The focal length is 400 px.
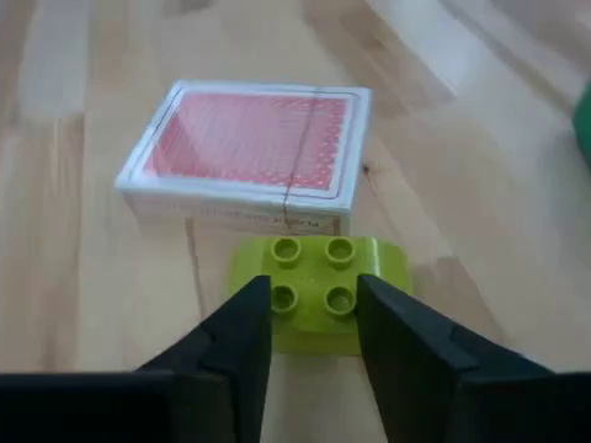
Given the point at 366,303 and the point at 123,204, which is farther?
the point at 123,204

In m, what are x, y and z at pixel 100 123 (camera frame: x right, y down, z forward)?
(-0.102, -0.051, 0.205)

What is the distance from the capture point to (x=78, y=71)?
0.777 feet

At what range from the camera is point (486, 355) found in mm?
64

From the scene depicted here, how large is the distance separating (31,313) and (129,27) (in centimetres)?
20.5

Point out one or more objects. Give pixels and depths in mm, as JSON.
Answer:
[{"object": "lime-green four-stud brick", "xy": [315, 289], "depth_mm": 114}, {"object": "pink-backed card pack", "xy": [249, 155], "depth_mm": 155}]

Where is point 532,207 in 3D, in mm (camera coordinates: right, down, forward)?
(87, -5, 148)

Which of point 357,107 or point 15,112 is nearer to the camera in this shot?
point 357,107

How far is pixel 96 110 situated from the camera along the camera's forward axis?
0.212 m

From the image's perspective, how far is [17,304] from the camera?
5.68 inches

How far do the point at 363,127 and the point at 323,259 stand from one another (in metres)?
0.063

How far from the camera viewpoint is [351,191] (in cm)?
13.8

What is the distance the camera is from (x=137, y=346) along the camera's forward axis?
130 mm

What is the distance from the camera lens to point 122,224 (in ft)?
0.533

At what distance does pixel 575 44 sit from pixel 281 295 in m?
0.201

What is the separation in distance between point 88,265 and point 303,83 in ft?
0.441

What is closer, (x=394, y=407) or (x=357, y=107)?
(x=394, y=407)

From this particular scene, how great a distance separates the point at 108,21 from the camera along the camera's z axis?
0.893 feet
